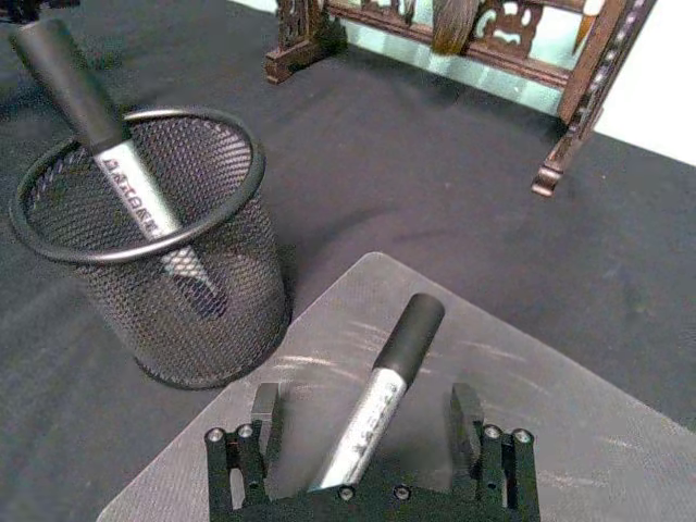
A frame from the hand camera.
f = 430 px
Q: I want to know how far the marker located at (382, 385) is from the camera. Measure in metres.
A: That's 0.183 metres.
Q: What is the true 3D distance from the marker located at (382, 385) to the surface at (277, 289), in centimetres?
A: It comes to 6.4 centimetres.
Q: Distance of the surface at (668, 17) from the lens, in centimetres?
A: I'd estimate 27.2 centimetres.
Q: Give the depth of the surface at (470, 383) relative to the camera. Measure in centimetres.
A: Somewhere near 20.0 centimetres.
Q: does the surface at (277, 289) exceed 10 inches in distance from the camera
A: nope
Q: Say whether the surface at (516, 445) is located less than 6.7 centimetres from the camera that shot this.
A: nope
